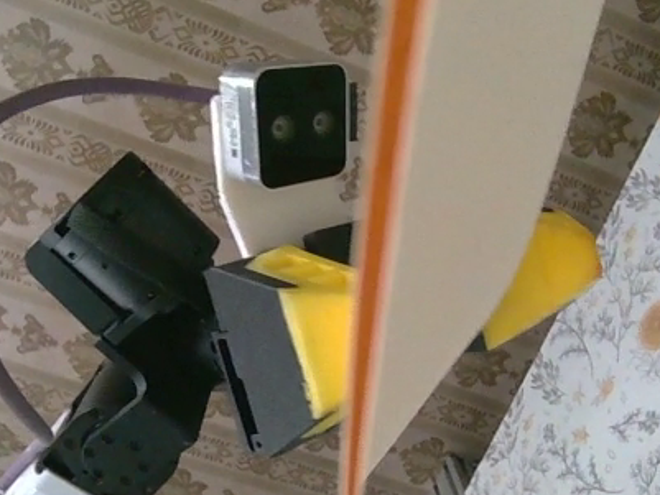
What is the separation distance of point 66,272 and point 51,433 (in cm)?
9.4

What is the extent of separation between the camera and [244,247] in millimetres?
244

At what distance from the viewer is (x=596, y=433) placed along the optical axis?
1.665 ft

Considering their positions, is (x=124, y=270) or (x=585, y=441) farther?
(x=585, y=441)

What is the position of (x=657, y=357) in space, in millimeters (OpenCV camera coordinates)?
(246, 83, 474)

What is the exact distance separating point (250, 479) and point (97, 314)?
1.714 ft

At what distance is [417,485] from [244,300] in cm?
66.1

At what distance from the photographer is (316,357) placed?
162mm

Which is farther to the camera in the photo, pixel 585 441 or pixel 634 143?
pixel 634 143

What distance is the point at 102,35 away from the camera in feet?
2.049

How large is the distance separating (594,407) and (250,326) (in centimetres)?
43.5

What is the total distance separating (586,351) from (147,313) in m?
0.421

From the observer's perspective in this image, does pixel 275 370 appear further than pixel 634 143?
No

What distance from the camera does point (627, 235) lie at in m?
0.568

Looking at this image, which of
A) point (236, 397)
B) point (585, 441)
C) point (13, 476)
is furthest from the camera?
point (585, 441)

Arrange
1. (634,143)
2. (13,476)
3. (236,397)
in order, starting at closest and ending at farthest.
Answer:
1. (236,397)
2. (13,476)
3. (634,143)

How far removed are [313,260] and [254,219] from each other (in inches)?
2.12

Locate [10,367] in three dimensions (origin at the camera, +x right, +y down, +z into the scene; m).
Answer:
(-0.354, 0.133, 0.703)

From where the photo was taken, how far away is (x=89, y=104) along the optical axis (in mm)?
639

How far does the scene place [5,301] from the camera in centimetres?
68.4

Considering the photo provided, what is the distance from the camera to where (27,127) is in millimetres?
641

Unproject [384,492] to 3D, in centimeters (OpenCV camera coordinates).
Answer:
(6.6, 30.1, 76.6)

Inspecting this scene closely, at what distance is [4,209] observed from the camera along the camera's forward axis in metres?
0.660
